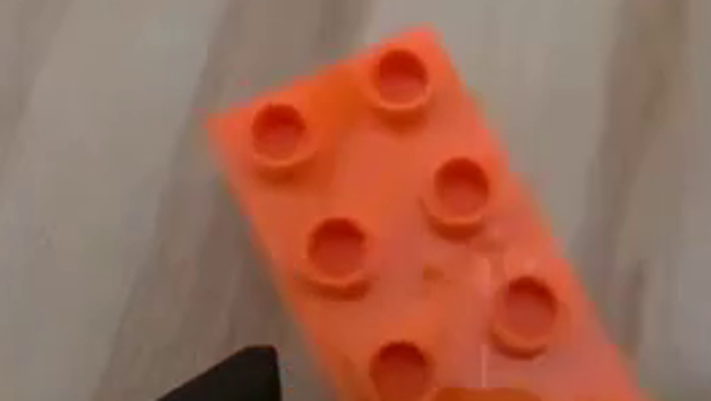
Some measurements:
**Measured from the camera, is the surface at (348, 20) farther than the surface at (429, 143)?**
Yes.

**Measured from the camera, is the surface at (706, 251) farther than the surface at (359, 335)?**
Yes.

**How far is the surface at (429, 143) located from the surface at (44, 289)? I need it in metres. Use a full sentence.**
The distance separating the surface at (429, 143) and the surface at (44, 289) is roughly 0.058 metres.

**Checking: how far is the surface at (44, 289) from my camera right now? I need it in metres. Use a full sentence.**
The surface at (44, 289) has a depth from the camera of 0.122 metres.

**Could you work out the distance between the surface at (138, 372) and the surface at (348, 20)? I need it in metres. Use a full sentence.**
The estimated distance from the surface at (348, 20) to the surface at (138, 372) is 0.059 metres.

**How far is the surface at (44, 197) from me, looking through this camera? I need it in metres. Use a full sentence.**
The surface at (44, 197) lies at roughly 0.126 metres from the camera.

